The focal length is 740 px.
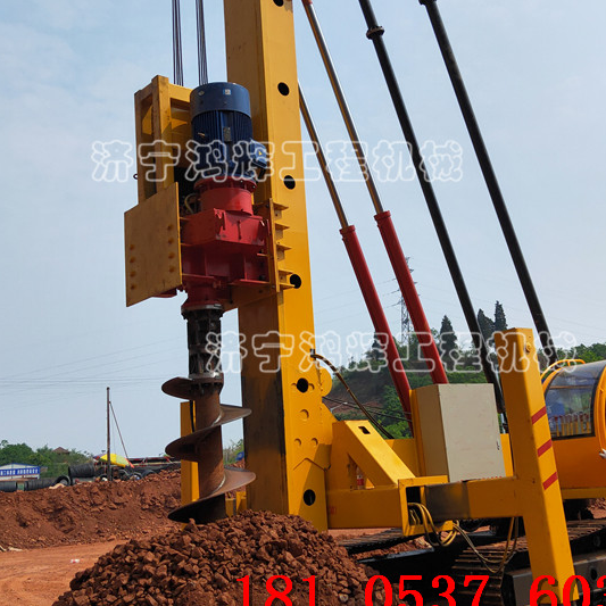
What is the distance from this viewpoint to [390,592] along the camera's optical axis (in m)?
4.37

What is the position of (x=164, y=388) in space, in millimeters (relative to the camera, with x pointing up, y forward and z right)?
(-604, 5373, -984)

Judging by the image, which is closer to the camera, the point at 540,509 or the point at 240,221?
the point at 540,509

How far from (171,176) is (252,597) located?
280cm

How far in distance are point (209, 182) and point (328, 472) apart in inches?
86.3

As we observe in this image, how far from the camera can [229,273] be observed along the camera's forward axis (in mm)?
5168

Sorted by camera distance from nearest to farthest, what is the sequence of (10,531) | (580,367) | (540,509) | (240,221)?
(540,509), (240,221), (580,367), (10,531)

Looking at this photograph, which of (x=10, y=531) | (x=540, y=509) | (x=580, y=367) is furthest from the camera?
(x=10, y=531)

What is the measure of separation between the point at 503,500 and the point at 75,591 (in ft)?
8.38

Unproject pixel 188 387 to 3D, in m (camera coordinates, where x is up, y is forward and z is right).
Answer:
(-0.59, 5.27, -0.80)

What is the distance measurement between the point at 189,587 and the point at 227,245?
2125mm

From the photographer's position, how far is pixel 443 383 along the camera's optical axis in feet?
18.6

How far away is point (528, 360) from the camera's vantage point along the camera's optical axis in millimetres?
4395

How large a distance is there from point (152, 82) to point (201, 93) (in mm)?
447

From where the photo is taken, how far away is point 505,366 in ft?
14.6

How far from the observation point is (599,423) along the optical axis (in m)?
7.11

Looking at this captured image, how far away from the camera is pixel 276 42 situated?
5.83 metres

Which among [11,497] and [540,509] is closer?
[540,509]

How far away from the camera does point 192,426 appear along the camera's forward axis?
518 centimetres

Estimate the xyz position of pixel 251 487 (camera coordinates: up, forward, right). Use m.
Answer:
(-1.30, 5.35, -0.36)

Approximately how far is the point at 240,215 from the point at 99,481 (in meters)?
26.6

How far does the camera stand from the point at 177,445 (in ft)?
16.7

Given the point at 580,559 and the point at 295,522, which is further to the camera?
the point at 580,559
